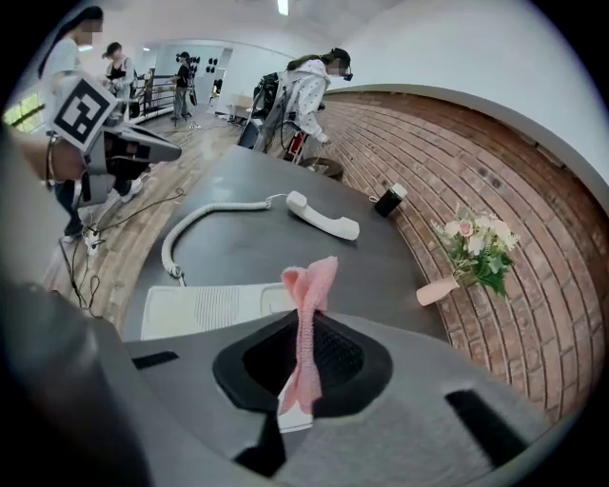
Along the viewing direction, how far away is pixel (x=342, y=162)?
~126.6 cm

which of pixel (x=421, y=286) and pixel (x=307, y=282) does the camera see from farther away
Pixel (x=421, y=286)

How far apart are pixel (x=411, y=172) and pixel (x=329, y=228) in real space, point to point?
~62.8 cm

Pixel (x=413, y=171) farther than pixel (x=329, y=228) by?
~23.4 cm

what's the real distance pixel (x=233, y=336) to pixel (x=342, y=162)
~149.5 cm

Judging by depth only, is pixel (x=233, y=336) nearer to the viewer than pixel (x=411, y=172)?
Yep

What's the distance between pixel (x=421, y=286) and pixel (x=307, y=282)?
~52.9 cm

